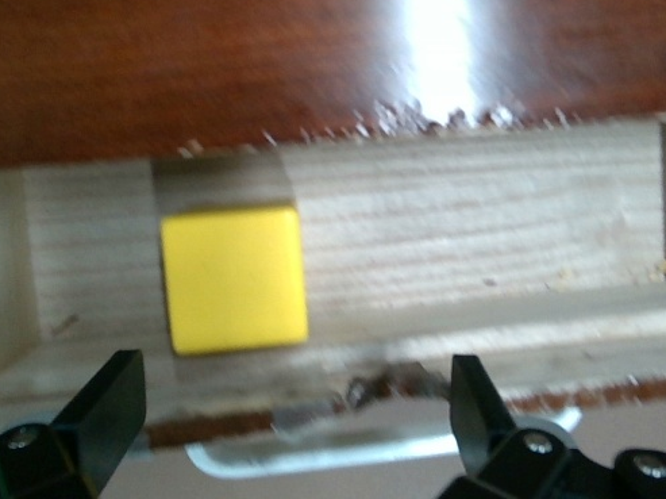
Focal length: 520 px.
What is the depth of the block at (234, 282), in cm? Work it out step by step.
True span ≈ 5.2 cm
Edge pixels: (228, 208), (240, 349)
Apparent span = √((240 - 228)² + (349 - 208)²) = 142 px
Depth = focal length × true span / apparent span = 520 × 5.2 / 142 = 19.0 cm
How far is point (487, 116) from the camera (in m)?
0.158
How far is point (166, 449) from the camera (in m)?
0.185
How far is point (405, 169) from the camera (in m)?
0.245
